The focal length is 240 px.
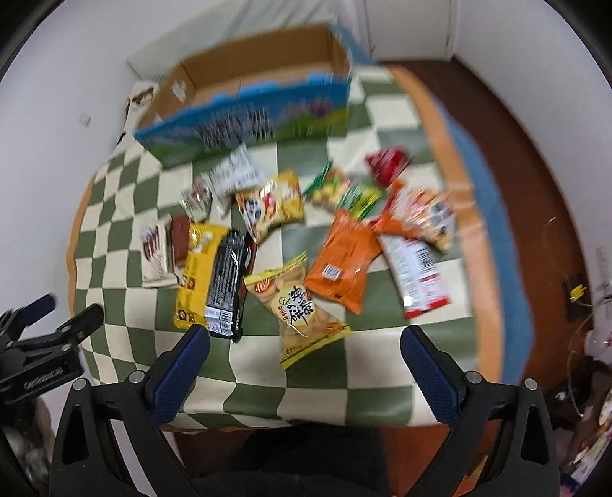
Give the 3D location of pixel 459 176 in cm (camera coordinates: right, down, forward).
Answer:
(23.0, -12.3, 28.0)

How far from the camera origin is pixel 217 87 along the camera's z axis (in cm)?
42.8

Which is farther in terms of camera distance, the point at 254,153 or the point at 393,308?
the point at 254,153

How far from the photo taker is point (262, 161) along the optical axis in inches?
13.50

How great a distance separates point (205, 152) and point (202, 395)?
15.53 inches

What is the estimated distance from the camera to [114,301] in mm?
355

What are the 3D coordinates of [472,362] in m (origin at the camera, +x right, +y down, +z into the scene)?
(0.211, 0.129, 0.220)

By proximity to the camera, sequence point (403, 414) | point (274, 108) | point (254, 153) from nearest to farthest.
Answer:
point (403, 414) → point (274, 108) → point (254, 153)

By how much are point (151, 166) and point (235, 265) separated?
31.1cm

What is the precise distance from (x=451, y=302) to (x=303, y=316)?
183 millimetres

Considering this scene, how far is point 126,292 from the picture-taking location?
0.357 m

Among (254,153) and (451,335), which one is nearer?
(451,335)

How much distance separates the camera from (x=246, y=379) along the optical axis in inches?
10.98

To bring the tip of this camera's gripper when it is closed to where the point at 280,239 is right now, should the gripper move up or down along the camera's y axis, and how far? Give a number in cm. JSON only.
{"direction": "up", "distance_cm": 6.5}

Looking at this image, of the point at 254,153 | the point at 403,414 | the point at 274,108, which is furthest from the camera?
the point at 254,153

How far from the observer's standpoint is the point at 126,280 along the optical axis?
36.2 centimetres

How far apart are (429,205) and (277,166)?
0.742ft

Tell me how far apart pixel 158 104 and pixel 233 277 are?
407 mm

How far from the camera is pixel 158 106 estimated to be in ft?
1.129

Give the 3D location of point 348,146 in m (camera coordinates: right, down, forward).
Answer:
(0.066, -0.170, 0.322)

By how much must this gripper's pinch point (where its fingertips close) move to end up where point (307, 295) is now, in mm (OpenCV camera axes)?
(2, 5, 147)

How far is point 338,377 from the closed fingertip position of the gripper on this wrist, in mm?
164

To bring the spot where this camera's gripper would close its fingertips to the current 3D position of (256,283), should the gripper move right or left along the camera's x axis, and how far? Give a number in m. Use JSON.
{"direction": "left", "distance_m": 0.062}

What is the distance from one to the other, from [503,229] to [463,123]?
1.402 m

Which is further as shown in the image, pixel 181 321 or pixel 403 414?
pixel 181 321

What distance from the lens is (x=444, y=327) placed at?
9.48 inches

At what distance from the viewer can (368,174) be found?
31.0cm
